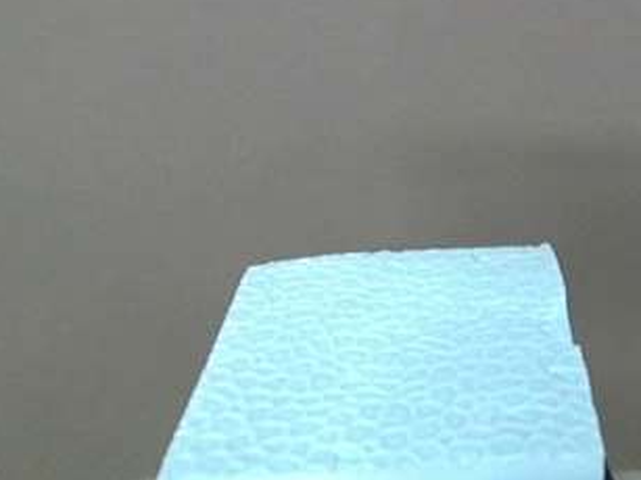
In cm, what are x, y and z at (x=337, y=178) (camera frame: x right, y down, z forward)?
(1.3, -4.5, 59.0)

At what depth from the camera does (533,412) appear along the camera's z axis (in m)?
0.118

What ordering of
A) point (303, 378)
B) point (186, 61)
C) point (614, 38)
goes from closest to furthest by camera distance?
point (303, 378), point (614, 38), point (186, 61)

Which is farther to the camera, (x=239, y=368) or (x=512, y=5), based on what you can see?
(x=512, y=5)

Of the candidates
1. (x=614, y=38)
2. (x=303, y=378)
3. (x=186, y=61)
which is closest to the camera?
(x=303, y=378)

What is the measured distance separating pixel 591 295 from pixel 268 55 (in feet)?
0.981

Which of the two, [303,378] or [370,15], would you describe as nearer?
[303,378]

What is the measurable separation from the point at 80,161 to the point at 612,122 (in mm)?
380

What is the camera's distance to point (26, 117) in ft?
1.965

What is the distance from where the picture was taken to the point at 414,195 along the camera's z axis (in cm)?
58.8

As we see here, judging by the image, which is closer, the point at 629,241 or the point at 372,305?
the point at 372,305

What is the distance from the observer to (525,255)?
0.523 feet

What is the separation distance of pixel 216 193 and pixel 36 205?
0.423 ft

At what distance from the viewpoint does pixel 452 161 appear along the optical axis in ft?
1.887

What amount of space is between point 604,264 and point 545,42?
0.576 feet

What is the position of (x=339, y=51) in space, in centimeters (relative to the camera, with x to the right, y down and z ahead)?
(1.3, -13.0, 55.4)

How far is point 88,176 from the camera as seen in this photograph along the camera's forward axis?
0.611m

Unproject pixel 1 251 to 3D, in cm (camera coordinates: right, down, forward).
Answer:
(-22.9, 0.6, 64.1)

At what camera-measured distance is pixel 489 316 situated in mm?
143

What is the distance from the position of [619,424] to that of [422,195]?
254 mm

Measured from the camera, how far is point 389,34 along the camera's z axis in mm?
546

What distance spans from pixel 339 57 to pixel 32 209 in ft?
0.819

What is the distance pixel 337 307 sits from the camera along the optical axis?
5.98 inches
